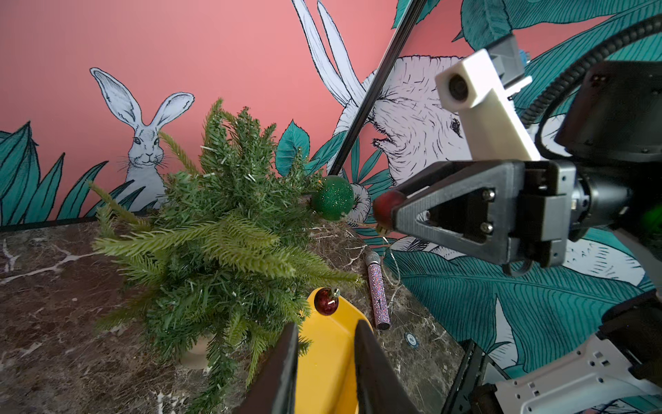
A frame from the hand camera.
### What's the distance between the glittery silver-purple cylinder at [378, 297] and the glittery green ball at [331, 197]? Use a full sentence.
The glittery green ball at [331, 197] lies at a distance from the glittery silver-purple cylinder at [378, 297] of about 45.8 centimeters.

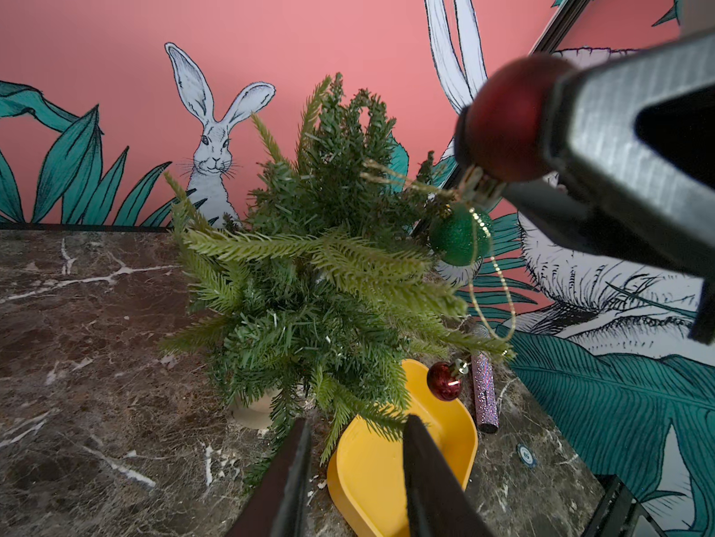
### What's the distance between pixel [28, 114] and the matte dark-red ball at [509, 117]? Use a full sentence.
The matte dark-red ball at [509, 117] lies at a distance from pixel [28, 114] of about 59.8 centimeters.

